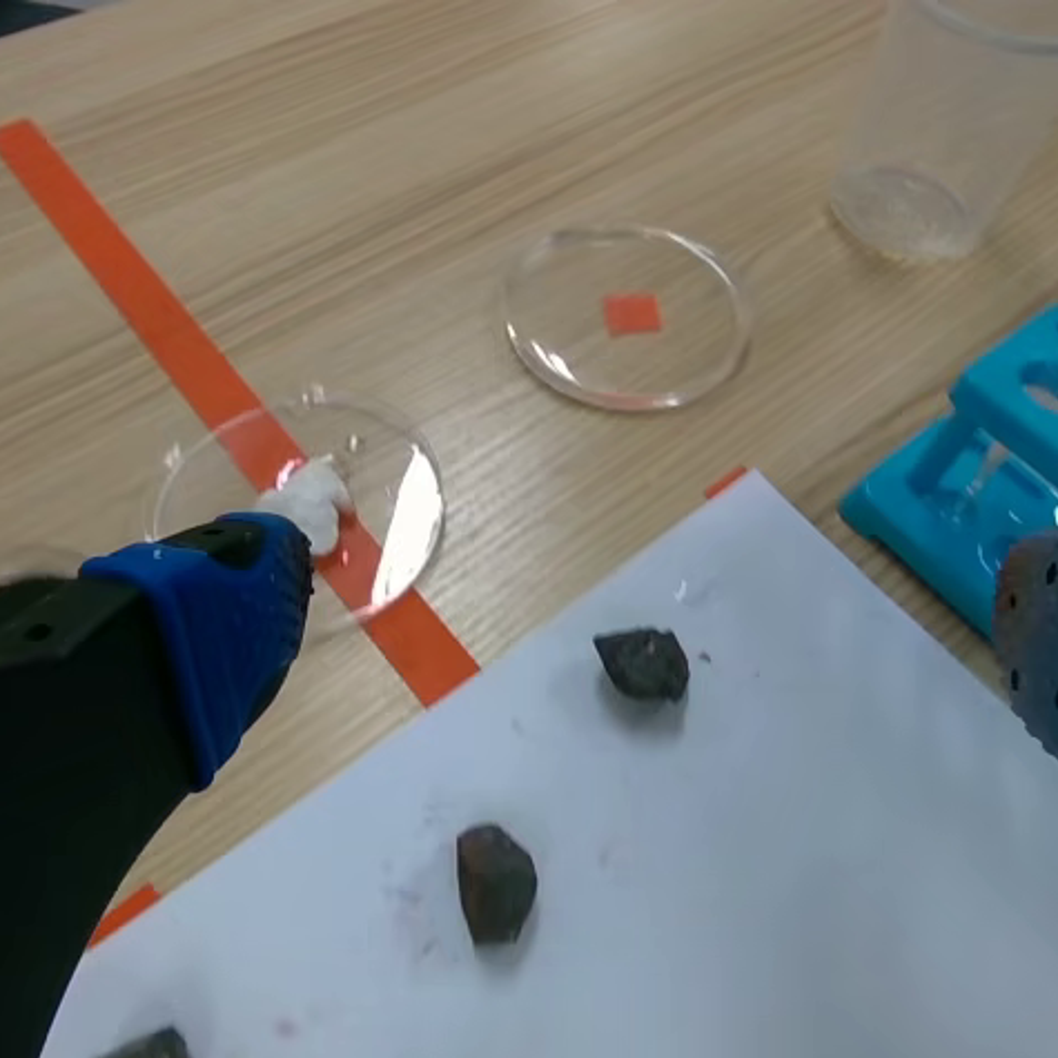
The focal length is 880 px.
estimated width of the blackish stone at pixel (493,863) = 19 millimetres.
the blackish stone at pixel (493,863) len = 27 millimetres.
the blackish stone at pixel (493,863) distance from lens = 212 millimetres.
